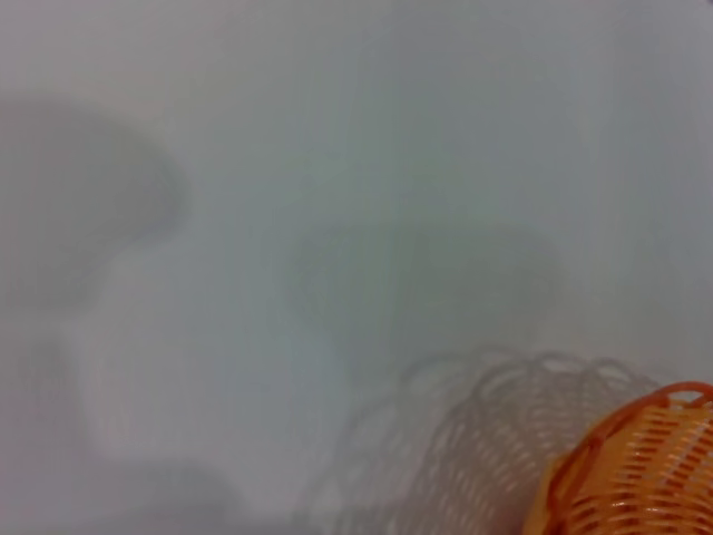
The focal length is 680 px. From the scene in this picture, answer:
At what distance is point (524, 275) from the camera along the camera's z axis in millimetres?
254

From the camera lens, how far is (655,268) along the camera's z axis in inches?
12.02

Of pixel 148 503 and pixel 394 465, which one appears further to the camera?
pixel 394 465

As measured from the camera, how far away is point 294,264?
0.197 meters

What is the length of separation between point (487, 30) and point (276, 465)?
7.50 inches

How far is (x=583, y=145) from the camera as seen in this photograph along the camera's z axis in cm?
29.5

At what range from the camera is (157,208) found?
0.578ft

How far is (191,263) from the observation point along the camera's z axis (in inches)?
7.02

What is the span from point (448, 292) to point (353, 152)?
0.057 m

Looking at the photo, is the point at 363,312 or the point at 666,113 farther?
the point at 666,113

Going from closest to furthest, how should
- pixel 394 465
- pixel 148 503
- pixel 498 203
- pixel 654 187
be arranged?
pixel 148 503 < pixel 394 465 < pixel 498 203 < pixel 654 187

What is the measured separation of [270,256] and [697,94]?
28.8cm

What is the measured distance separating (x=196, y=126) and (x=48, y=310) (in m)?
0.064

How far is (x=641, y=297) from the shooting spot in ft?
0.964

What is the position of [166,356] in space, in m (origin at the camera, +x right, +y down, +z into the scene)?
(-0.045, 0.021, 0.169)

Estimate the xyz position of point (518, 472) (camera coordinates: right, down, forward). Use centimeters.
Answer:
(5.7, 6.8, 23.1)

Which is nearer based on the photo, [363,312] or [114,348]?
[114,348]

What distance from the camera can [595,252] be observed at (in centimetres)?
28.2

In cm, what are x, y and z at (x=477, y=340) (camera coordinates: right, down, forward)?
(4.4, 2.4, 23.2)

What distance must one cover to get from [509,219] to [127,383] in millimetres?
154

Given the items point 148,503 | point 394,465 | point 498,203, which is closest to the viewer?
point 148,503

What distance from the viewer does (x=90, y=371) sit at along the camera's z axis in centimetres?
15.8

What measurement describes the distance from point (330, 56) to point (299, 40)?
12 millimetres
